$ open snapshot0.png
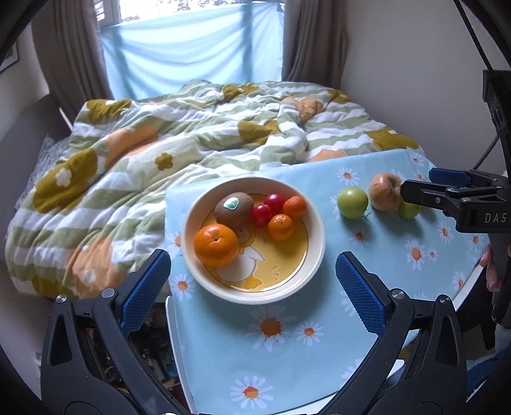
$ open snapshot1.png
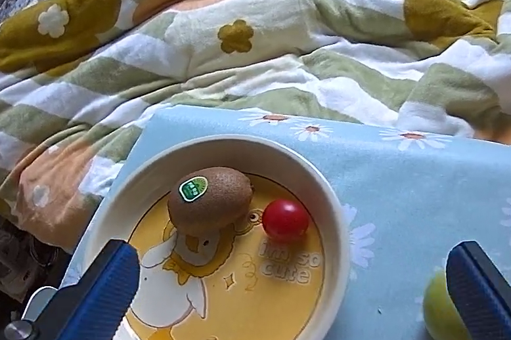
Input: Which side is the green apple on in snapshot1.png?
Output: right
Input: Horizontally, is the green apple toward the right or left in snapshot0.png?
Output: right
